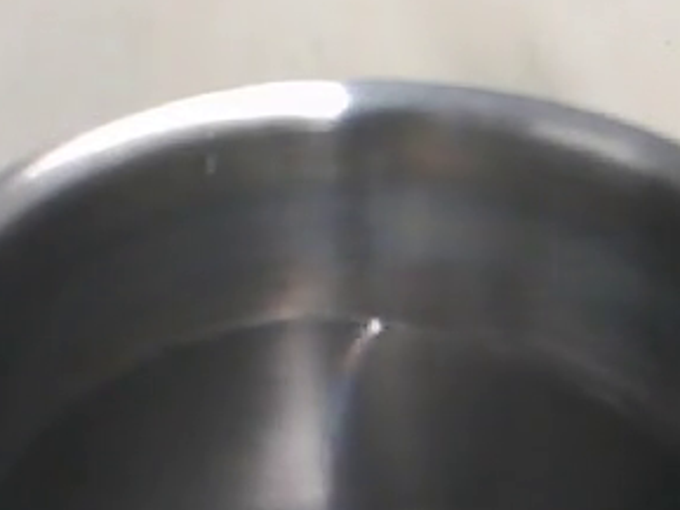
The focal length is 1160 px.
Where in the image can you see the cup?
(370, 475)

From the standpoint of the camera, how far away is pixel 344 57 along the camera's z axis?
1.499 feet

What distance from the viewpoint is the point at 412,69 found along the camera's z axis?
45.4 centimetres

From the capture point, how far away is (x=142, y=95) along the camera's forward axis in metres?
0.413

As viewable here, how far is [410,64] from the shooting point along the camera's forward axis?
457mm

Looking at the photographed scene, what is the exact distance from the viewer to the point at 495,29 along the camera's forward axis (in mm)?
492

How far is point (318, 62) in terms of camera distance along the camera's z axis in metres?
0.451

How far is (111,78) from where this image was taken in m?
0.420

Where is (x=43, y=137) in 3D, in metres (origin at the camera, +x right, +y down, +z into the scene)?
(-0.098, -0.039, 0.382)

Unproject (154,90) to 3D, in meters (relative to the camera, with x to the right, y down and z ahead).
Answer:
(-0.067, -0.060, 0.417)

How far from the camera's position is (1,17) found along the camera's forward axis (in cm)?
45.2
